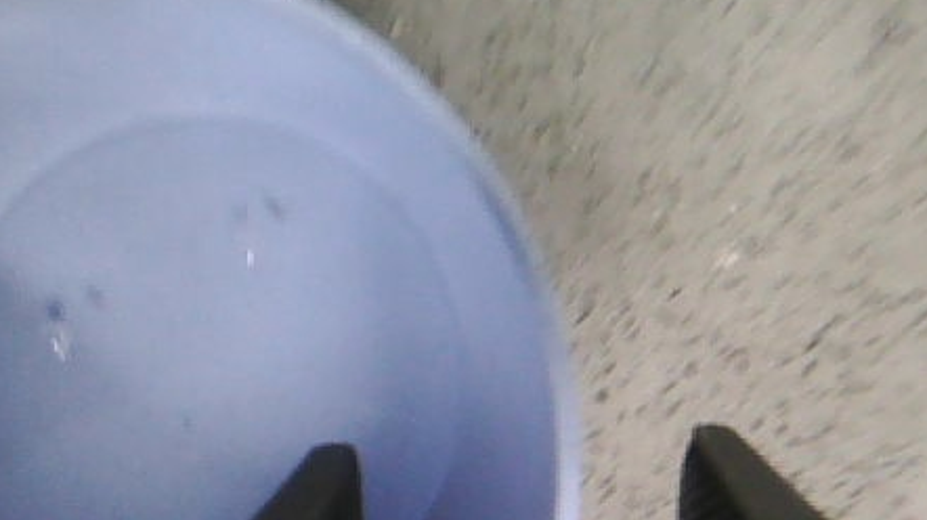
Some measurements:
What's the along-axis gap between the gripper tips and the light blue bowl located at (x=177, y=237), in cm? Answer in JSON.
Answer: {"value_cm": 9.7}
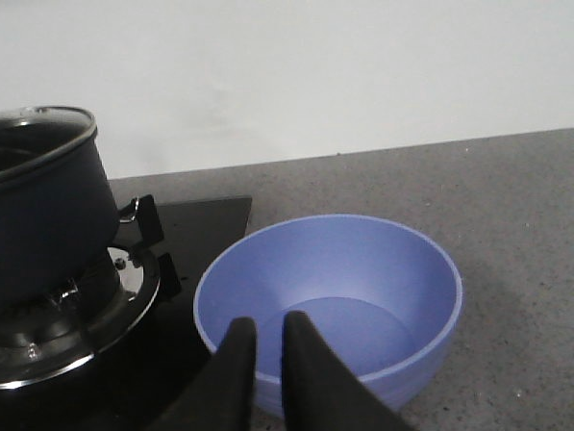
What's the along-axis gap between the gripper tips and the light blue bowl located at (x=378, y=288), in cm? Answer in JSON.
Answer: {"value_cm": 19.2}
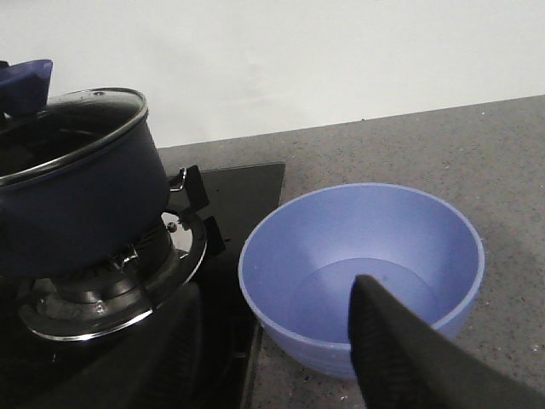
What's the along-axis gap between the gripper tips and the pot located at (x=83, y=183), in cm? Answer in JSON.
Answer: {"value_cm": 16.3}
